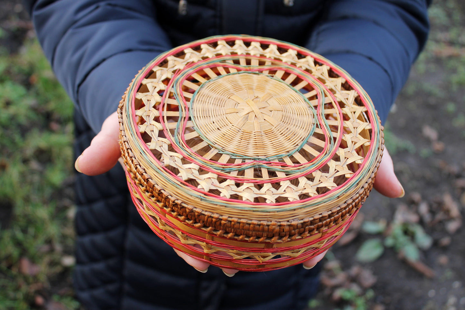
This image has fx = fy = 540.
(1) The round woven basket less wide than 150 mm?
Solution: no
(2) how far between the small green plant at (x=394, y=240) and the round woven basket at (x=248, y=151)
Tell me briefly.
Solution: Estimated: 546 mm.
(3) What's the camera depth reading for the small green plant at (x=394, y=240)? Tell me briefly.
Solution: Around 949 mm.
